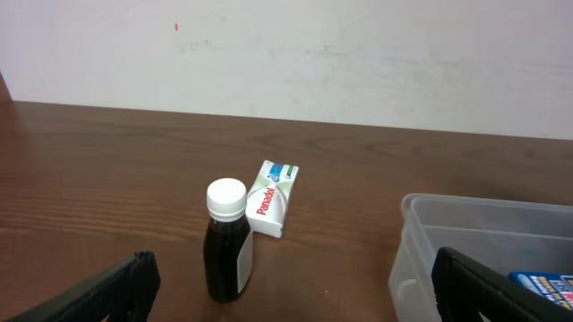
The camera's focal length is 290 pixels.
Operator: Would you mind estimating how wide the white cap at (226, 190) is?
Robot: 2.9cm
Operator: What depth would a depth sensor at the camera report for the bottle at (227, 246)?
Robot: 22.4cm
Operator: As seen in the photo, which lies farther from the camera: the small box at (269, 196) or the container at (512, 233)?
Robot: the small box
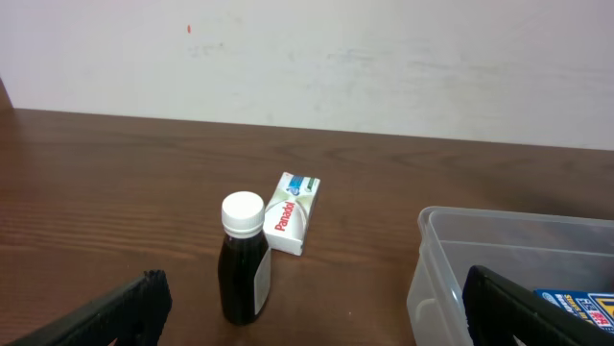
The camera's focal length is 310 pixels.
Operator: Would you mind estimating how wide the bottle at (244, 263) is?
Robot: 4.0cm
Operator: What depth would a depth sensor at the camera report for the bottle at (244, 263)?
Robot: 22.3cm
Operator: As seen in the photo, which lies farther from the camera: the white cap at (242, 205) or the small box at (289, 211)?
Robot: the small box
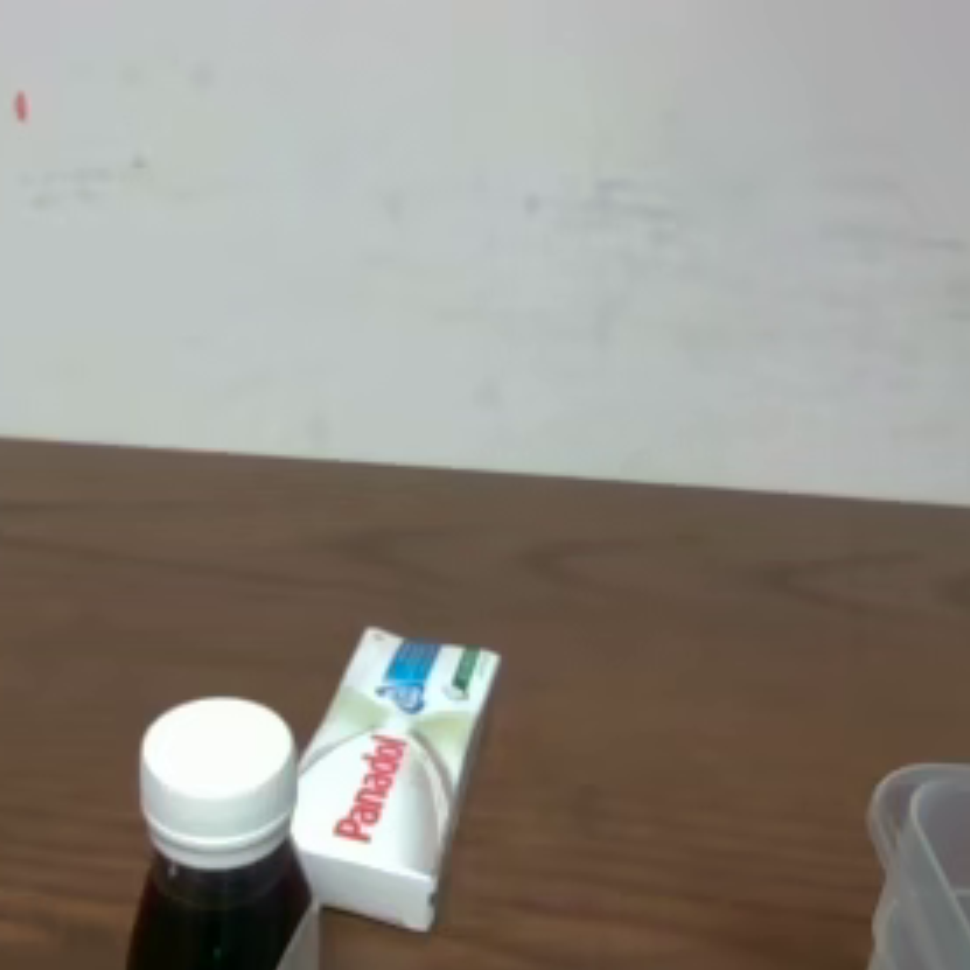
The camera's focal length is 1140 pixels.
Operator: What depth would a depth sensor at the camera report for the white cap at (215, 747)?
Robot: 21.9cm
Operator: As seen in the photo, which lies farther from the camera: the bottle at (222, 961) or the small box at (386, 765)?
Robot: the small box
